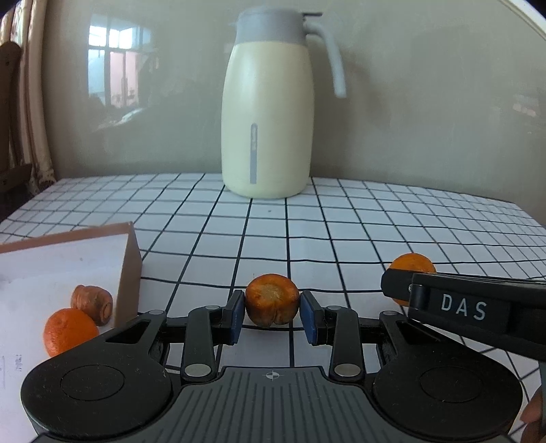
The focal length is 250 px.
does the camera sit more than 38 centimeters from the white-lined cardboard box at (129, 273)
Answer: no
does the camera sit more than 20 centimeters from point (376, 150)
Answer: yes
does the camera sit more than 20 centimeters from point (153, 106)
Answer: yes
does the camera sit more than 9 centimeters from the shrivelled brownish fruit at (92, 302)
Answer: yes
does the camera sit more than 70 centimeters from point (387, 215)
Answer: no
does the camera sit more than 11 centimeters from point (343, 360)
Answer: no
